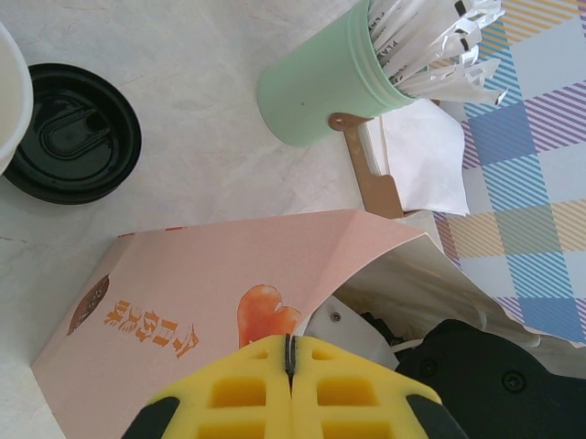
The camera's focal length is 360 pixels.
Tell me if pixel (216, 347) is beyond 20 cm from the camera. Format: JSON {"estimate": false}
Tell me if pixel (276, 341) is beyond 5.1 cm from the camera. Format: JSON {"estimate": true}
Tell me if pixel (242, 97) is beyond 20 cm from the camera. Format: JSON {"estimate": true}
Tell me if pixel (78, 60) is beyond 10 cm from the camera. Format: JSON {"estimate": true}
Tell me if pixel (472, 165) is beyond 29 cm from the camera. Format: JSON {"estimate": true}
